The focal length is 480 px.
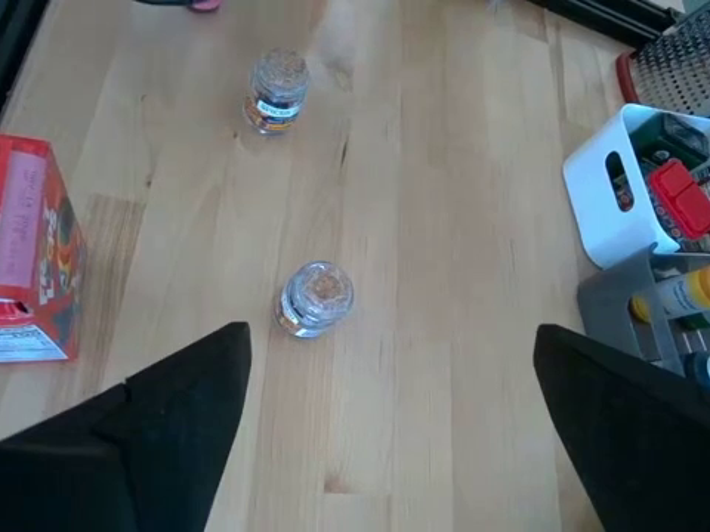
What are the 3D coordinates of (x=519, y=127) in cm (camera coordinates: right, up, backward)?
(16.8, 14.1, -48.9)

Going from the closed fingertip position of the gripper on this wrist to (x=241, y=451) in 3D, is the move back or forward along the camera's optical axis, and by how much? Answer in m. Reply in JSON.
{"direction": "forward", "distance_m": 0.185}

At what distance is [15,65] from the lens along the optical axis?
1.060 ft

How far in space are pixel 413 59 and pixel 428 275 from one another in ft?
0.729

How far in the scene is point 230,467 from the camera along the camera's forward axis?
0.948 feet

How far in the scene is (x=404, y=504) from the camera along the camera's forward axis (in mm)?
320

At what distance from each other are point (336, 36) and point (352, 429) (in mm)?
341

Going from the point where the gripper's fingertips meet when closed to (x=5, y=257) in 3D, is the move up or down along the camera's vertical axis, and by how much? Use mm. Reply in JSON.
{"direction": "up", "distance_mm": 21}

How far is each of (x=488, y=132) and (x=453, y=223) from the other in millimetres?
119

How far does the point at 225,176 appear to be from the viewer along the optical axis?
352mm

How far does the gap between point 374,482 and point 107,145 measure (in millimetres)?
292

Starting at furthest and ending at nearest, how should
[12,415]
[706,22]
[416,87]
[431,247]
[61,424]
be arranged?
[706,22]
[416,87]
[431,247]
[12,415]
[61,424]

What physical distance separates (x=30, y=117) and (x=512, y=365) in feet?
1.296

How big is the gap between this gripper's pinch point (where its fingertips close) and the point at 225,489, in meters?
0.227

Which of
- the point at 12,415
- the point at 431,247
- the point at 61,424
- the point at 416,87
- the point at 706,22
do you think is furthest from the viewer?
the point at 706,22

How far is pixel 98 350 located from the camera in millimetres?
284

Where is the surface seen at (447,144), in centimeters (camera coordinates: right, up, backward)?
(8.5, 11.3, -44.4)

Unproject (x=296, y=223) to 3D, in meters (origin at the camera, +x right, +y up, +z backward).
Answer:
(-0.044, 0.032, -0.360)

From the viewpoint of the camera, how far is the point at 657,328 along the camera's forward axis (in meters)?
0.368

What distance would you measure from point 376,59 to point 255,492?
374 millimetres

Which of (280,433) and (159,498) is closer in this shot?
(159,498)

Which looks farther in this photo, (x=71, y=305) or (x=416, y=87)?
(x=416, y=87)

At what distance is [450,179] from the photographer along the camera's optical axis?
43.1 cm

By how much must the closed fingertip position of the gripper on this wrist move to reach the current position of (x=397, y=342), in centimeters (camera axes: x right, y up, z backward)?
(2.1, -3.9, -24.9)

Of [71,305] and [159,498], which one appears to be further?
[71,305]

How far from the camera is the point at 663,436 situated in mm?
69

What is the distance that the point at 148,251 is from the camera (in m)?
0.314
